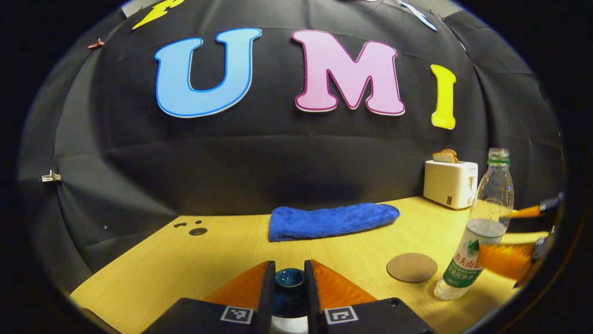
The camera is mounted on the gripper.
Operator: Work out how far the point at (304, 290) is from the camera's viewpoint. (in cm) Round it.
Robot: ~10 cm.
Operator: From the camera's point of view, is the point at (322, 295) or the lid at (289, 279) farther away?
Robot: The lid at (289, 279).
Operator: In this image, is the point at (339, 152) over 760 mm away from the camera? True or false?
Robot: False.
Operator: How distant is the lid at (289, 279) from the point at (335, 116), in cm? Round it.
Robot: ~43 cm.
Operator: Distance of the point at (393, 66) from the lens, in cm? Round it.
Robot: ~43 cm.
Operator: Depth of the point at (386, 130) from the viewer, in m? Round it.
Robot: ~0.48 m.
